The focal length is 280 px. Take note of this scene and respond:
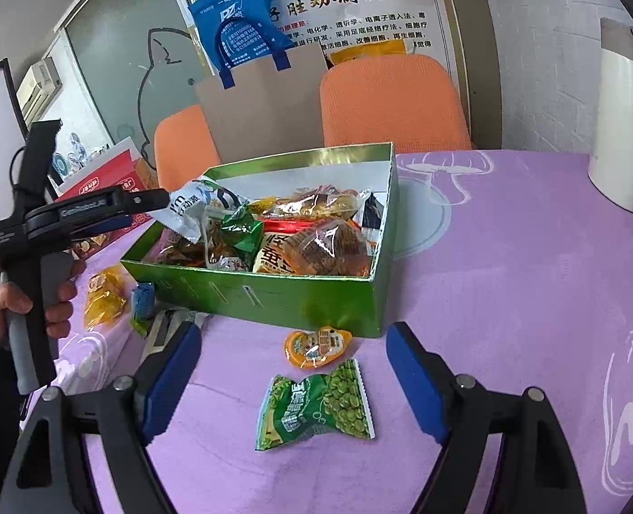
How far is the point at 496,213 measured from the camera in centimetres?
26.1

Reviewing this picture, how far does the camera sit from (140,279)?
0.865 ft

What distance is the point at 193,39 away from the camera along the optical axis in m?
0.771

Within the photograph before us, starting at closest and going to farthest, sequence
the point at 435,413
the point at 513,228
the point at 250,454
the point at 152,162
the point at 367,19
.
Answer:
1. the point at 435,413
2. the point at 250,454
3. the point at 513,228
4. the point at 367,19
5. the point at 152,162

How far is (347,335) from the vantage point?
0.193m

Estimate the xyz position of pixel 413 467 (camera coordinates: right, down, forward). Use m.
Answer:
(0.062, 0.126, 0.124)

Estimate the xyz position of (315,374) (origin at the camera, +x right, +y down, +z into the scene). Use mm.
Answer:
(0, 79, 176)

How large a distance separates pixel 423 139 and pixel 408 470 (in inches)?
25.56

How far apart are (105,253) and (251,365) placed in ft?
1.450

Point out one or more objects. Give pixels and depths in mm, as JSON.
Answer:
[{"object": "purple table", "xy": [508, 284], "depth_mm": 197}, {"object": "green pea pack", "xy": [316, 413], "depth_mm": 142}]

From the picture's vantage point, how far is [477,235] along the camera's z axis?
24.7cm

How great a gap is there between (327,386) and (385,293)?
3.43 inches

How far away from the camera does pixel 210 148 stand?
2.782 feet

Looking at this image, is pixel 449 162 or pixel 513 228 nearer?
pixel 513 228

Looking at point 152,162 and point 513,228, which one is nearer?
point 513,228

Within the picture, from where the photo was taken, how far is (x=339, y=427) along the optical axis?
0.454 ft

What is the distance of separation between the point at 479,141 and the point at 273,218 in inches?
38.28

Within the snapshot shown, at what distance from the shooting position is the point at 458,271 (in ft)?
0.734
